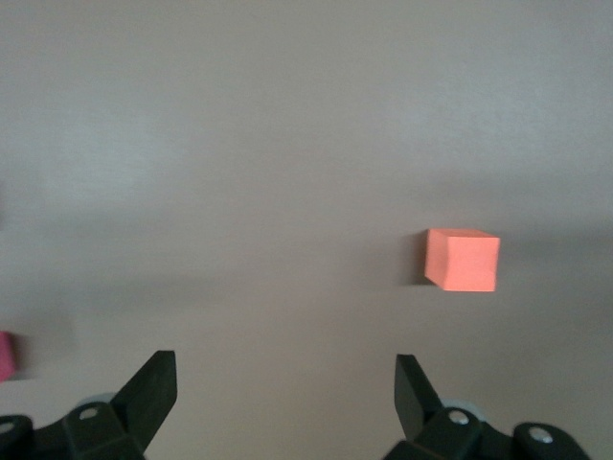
Range to the point at (250, 375) in cm?
Answer:
49.2 centimetres.
Estimate the distance between the camera and the point at (528, 110). In cm, please.
Answer:
44.1 centimetres.
What distance separates the point at (192, 152) from the camera in cm?
Answer:
43.9 centimetres.
Estimate the distance between the camera and the point at (300, 174). In cm, please.
Answer:
44.7 centimetres.
How much is the distance from the point at (515, 231) to the point at (528, 110) in cm?
Answer:
14.7 centimetres.
